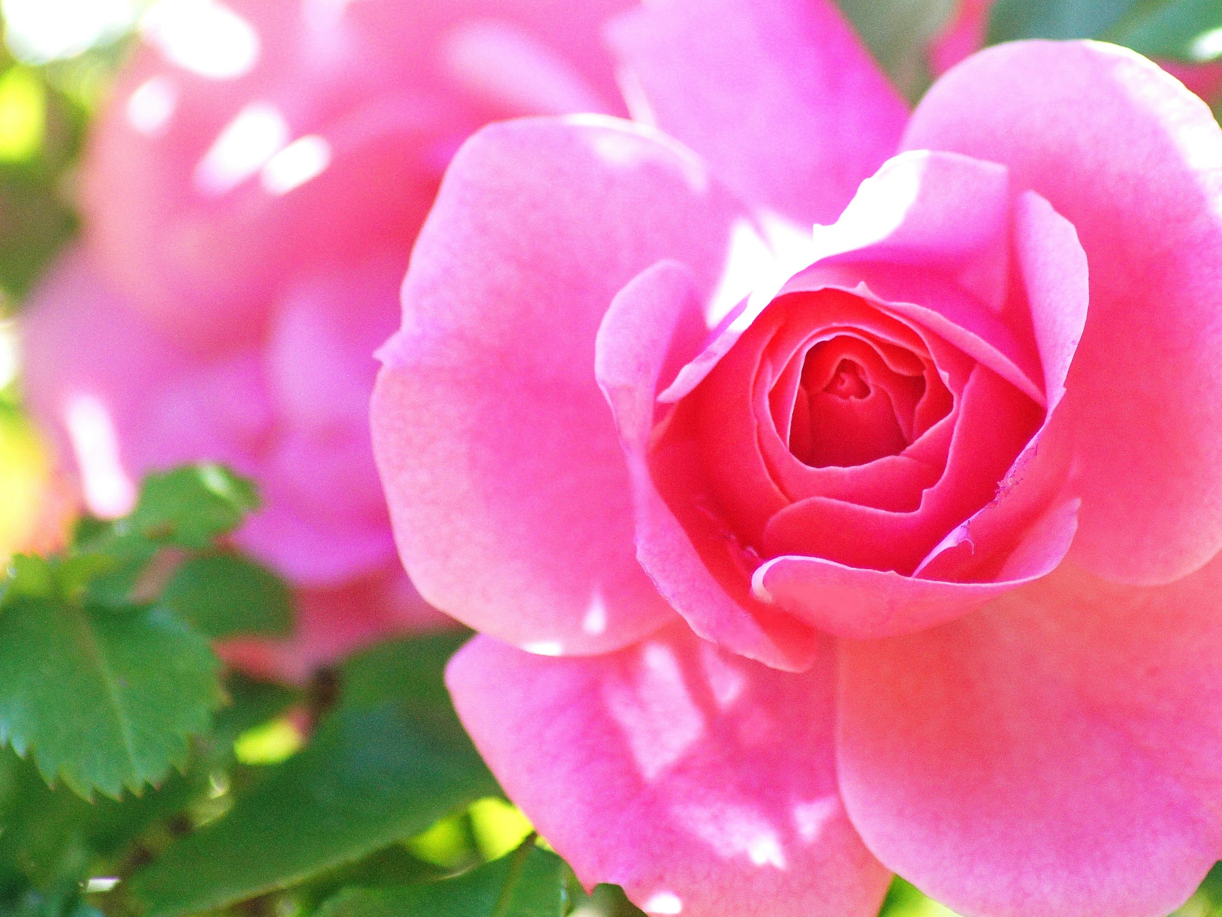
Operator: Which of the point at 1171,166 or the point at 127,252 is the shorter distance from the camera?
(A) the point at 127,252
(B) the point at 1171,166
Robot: B
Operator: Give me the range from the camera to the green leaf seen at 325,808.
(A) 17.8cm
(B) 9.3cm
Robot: A
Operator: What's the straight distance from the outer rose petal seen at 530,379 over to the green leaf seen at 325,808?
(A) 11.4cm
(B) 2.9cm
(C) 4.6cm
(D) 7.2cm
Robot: C
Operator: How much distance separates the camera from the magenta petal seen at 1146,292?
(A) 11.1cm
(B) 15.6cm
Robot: B
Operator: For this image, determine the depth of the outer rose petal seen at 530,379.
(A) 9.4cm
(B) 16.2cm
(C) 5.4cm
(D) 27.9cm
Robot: B
